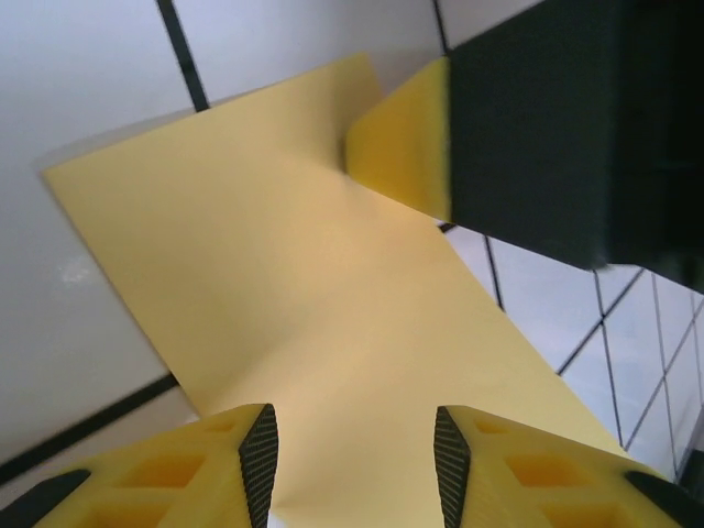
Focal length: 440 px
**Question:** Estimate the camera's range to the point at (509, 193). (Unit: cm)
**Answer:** Around 9.0 cm.

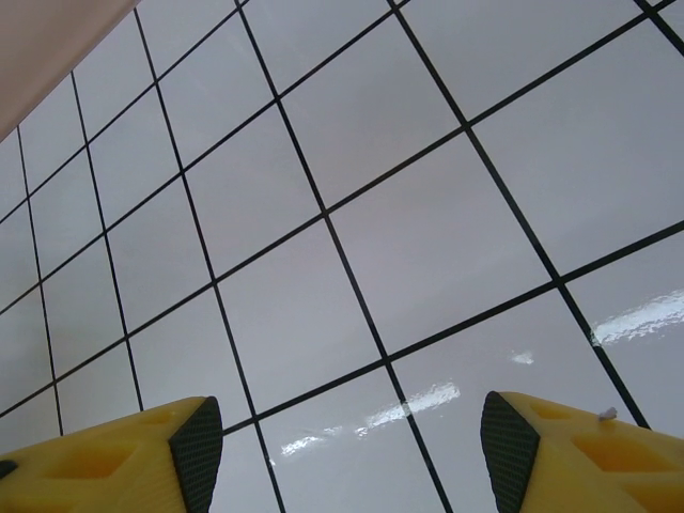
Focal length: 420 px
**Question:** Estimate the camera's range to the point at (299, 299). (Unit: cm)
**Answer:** Around 27.3 cm.

